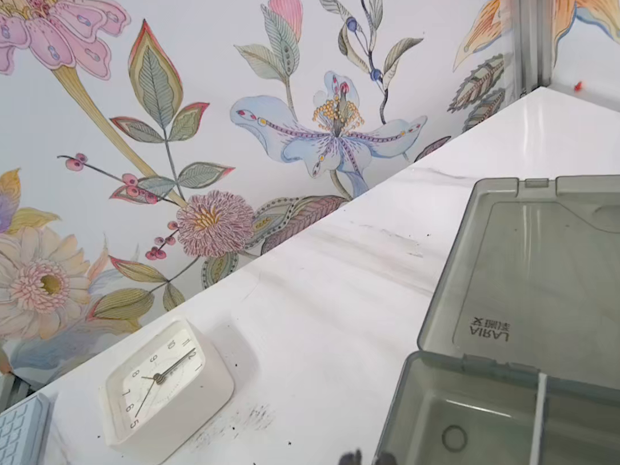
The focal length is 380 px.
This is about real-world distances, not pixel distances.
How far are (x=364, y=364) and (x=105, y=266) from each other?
1.075 feet

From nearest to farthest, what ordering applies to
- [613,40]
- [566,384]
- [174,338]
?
[566,384] < [174,338] < [613,40]

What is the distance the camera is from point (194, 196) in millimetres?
461

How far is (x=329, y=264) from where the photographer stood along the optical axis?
1.270 ft

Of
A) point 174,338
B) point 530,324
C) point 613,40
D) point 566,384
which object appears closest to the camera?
point 566,384

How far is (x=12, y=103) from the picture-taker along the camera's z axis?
377 mm

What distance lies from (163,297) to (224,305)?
132mm

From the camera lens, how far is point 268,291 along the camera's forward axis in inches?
15.67

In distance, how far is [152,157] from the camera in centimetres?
43.1

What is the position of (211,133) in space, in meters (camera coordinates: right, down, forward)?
(-0.101, -0.097, 0.435)

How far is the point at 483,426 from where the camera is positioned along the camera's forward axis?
0.221m

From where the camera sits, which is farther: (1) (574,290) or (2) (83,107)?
(2) (83,107)

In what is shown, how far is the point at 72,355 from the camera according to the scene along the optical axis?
50.7cm

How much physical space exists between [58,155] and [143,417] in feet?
0.811

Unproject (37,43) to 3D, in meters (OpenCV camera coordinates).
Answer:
(-0.221, -0.145, 0.363)

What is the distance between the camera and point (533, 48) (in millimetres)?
463

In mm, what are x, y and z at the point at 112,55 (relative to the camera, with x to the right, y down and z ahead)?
(-171, -146, 380)

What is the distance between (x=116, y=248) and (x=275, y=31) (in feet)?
0.915

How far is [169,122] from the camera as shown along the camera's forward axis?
0.419 meters

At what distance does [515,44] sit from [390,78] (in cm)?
17.6

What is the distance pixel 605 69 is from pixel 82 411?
644mm

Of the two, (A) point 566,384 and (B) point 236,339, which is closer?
(A) point 566,384

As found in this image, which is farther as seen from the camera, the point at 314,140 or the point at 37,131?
the point at 314,140
